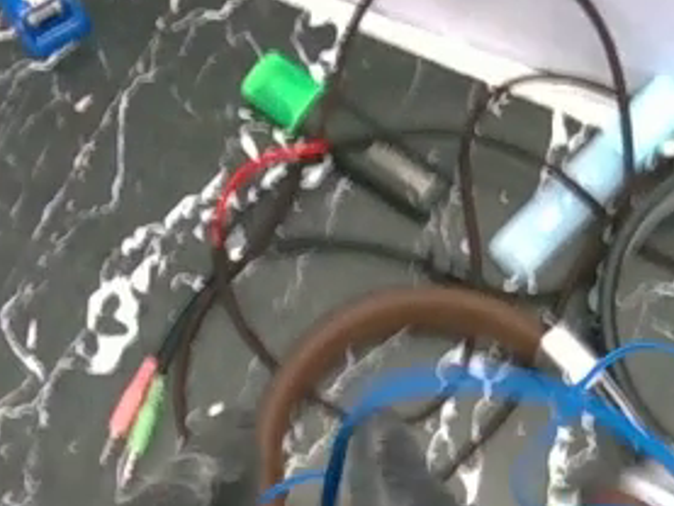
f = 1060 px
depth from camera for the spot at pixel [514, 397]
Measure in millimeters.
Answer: Approx. 454 mm.
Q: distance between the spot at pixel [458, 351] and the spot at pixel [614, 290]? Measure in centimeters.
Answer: Approx. 7.2 cm.
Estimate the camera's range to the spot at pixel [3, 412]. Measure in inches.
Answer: Approx. 18.1 in.
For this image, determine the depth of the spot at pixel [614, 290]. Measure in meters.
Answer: Approx. 0.453 m.
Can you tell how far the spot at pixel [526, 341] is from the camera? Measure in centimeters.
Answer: Approx. 43.2 cm.
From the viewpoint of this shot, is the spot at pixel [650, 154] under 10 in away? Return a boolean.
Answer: False
